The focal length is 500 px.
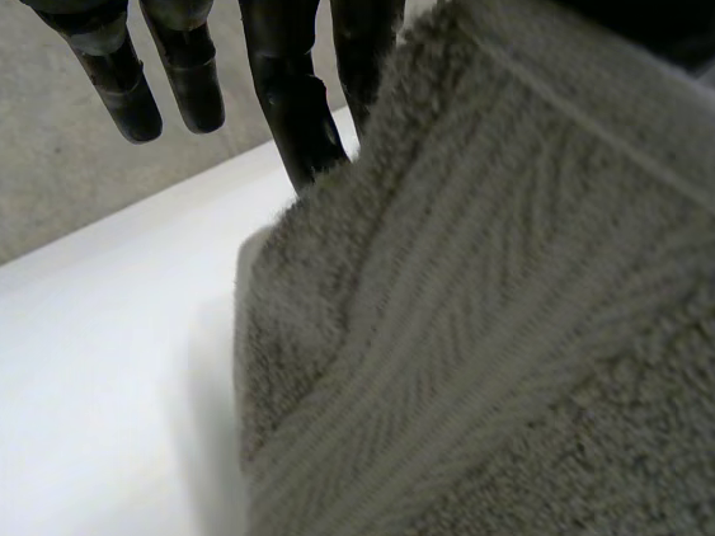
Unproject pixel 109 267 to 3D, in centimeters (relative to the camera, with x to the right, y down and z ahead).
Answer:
(-24.9, -0.1, 49.6)

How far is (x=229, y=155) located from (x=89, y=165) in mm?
186

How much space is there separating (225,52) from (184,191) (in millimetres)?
202

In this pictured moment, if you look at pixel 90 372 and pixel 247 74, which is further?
pixel 247 74

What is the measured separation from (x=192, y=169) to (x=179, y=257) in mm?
287

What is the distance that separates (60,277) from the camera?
0.52 meters

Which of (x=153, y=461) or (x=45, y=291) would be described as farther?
(x=45, y=291)

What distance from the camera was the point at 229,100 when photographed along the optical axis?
0.70 metres

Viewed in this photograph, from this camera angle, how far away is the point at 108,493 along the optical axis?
9.64 inches

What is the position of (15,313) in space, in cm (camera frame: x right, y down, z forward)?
(-32.5, 4.3, 46.6)

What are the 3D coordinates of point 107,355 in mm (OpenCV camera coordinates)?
(-178, 62, 351)

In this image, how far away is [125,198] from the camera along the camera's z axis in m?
0.68

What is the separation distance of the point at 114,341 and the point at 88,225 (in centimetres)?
36.7

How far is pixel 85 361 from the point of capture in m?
0.35

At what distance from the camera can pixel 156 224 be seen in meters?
0.57

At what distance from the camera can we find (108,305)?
1.377 ft

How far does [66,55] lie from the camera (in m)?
0.59

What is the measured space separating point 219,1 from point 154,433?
1.950 ft

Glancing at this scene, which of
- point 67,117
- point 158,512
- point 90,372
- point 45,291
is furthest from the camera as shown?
point 67,117

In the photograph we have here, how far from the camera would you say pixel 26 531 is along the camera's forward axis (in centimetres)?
23.7

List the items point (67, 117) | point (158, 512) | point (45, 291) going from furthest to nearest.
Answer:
point (67, 117) > point (45, 291) > point (158, 512)

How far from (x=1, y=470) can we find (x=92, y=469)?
63 millimetres

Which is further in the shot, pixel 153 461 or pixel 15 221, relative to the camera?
pixel 15 221
